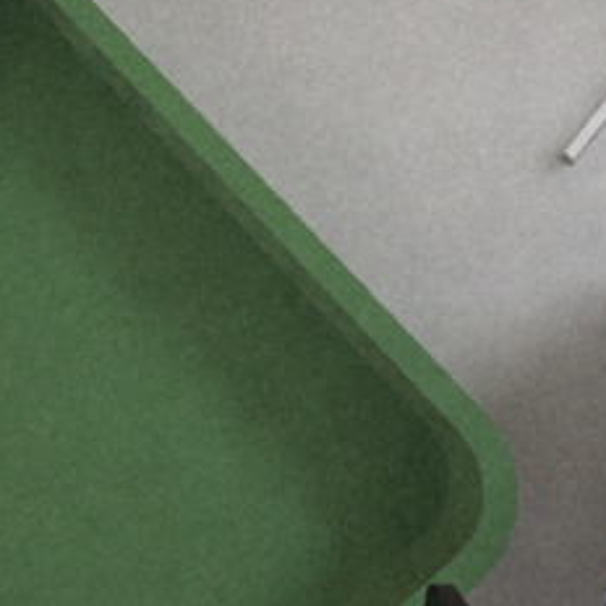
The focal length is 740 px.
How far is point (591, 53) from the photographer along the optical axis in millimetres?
200

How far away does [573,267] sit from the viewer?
0.628 feet

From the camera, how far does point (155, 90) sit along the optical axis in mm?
160

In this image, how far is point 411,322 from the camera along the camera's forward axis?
189 mm

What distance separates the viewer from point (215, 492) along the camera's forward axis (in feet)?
0.590

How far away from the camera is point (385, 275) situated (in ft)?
0.627

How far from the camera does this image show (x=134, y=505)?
0.588 ft
